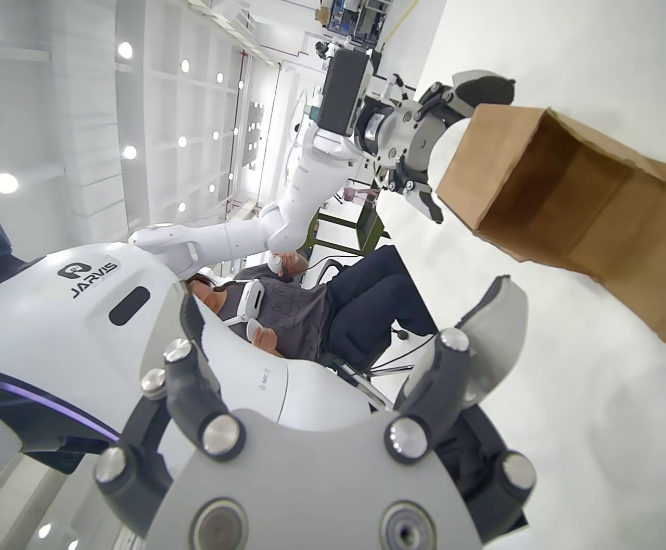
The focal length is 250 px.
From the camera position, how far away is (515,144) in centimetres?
15.0

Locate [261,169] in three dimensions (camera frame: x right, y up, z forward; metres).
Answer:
(-1.852, 2.585, 6.813)

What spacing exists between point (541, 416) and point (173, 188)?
6.43 m

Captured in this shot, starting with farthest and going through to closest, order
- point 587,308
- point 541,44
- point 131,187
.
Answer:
point 131,187 > point 541,44 > point 587,308

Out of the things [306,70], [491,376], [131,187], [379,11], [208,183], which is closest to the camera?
[491,376]

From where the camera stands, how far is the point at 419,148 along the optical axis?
0.880 feet

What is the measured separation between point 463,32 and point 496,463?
0.58 meters

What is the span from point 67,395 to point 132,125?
5.66m

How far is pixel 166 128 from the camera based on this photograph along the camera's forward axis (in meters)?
4.66

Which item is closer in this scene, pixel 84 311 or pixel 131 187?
pixel 84 311

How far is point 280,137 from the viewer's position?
21.034ft

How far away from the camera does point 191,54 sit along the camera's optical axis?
4604 mm

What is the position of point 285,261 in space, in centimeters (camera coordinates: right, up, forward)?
(-15.3, 0.4, 88.6)

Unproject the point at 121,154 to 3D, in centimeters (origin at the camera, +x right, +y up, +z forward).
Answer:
(-374.4, 195.5, 423.8)

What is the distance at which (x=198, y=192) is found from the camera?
6043 mm

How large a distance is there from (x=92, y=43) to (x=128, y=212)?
2713 mm

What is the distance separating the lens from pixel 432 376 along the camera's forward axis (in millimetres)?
69

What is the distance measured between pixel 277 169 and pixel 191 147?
214.4 cm

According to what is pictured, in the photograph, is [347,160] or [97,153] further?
[97,153]

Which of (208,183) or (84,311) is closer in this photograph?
(84,311)

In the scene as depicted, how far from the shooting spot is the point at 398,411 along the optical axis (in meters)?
0.06

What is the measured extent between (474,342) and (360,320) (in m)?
0.76

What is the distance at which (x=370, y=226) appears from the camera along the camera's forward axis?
1100mm
